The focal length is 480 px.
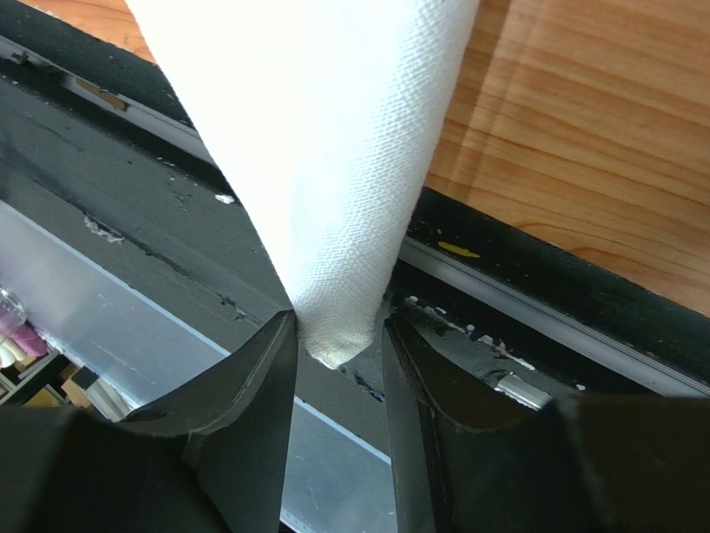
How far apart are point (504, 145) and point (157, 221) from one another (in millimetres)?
154

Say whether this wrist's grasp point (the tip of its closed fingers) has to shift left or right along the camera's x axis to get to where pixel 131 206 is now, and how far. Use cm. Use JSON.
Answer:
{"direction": "left", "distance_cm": 9.1}

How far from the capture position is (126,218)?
213 millimetres

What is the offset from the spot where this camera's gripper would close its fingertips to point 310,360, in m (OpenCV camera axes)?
(-0.014, 0.024, 0.055)

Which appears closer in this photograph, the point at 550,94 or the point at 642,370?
the point at 550,94

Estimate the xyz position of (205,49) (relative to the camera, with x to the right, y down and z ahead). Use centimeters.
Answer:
(-3.5, -5.1, 11.1)

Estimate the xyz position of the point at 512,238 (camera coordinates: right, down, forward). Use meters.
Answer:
(0.039, -0.007, 0.119)

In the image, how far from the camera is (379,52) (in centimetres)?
8.2

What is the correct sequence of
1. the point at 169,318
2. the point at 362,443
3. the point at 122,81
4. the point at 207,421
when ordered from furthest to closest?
the point at 169,318 → the point at 362,443 → the point at 122,81 → the point at 207,421

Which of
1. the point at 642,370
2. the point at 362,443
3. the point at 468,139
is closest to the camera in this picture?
the point at 468,139

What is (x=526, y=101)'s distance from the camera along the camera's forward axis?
3.35 inches

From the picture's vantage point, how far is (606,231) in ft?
0.308

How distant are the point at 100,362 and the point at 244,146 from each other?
1.659 ft

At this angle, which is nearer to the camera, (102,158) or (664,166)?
(664,166)

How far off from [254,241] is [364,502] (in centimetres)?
20.9

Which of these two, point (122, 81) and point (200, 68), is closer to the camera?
point (200, 68)

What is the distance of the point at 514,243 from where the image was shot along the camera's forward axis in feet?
0.393

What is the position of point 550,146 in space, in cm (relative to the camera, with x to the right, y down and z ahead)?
(3.6, -2.2, 8.8)

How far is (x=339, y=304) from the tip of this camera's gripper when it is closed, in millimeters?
24

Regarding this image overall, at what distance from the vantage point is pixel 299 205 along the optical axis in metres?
0.114

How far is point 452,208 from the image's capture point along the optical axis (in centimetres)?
12.3

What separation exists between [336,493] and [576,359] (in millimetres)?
240

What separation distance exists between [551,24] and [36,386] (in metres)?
3.955

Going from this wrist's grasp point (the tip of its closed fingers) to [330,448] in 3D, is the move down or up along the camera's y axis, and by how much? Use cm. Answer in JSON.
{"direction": "down", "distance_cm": 8.5}

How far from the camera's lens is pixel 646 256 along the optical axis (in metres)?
0.093

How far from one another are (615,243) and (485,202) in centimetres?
2.7

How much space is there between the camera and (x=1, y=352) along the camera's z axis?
67.9cm
